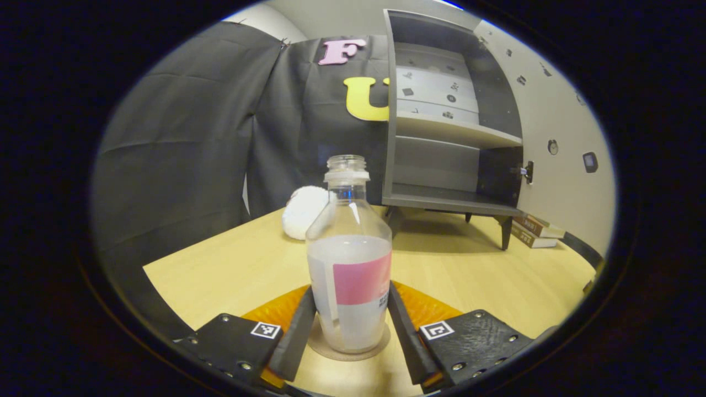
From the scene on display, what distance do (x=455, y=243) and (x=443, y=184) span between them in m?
0.262

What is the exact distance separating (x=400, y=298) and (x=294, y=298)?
3.10 inches

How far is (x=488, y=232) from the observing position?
0.464 meters

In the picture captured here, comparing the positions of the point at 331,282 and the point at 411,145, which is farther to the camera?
the point at 411,145

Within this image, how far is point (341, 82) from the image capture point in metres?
0.740

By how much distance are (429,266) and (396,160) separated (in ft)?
1.337

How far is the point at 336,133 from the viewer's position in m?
0.795

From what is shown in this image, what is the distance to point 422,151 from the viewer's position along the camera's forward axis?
55.5 cm

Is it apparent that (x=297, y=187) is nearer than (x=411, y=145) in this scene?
No

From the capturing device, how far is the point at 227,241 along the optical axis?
353 millimetres

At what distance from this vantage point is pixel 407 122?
13.91 inches

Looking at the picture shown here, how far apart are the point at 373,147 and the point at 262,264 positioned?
696 millimetres

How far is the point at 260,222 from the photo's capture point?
0.507 metres

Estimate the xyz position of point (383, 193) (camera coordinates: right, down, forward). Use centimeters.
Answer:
(6.5, -1.5, 35.1)

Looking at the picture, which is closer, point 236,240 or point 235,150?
point 236,240

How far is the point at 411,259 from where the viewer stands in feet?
1.113

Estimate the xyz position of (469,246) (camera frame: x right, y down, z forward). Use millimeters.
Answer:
(313, 142, 379)

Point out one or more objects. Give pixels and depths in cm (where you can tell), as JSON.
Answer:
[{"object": "round brown coaster", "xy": [320, 348]}, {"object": "table", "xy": [231, 270], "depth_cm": 24.9}, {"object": "clear bottle", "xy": [350, 275]}, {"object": "white fluffy ball", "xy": [303, 212], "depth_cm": 40.1}, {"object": "grey cabinet", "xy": [440, 127], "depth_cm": 34.1}]
